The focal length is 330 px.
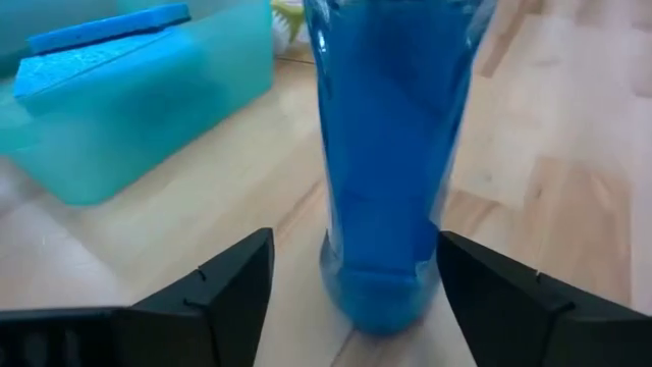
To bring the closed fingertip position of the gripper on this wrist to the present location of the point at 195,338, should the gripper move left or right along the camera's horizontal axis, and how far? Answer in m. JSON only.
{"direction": "left", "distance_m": 0.033}

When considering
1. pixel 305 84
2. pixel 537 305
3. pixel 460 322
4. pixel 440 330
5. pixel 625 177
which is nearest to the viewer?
pixel 537 305

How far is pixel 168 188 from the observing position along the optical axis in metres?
0.196

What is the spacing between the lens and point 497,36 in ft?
1.087

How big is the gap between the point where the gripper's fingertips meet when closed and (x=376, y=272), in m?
0.011

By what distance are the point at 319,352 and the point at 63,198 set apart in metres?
0.161

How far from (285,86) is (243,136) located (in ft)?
0.239

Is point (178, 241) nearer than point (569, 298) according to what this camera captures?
No

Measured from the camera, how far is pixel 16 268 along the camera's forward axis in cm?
16.0

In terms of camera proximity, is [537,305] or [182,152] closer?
[537,305]

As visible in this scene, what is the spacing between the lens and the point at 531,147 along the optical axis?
20.8 centimetres

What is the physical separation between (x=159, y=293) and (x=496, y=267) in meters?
0.074

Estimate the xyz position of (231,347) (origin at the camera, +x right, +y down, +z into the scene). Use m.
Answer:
(-0.022, 0.036, 0.073)

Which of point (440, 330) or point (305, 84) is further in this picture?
point (305, 84)

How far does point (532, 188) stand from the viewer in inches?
7.22

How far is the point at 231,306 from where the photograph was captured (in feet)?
0.236

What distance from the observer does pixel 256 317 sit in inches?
3.51

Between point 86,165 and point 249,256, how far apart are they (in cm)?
13.9

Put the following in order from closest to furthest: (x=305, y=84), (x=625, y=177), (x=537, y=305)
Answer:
(x=537, y=305) → (x=625, y=177) → (x=305, y=84)

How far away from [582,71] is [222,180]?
29.9 centimetres

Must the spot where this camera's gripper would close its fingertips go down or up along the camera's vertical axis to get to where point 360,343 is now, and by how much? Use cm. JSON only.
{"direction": "down", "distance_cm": 4.2}

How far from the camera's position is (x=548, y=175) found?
0.621ft

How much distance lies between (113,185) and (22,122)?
0.178 ft

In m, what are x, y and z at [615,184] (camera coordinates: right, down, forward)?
(0.160, -0.002, 0.182)

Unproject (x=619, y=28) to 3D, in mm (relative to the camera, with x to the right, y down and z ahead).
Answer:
(294, -160, 330)

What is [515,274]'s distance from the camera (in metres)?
0.074

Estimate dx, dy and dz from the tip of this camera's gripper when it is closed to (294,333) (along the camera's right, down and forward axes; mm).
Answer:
(-24, 40, 24)
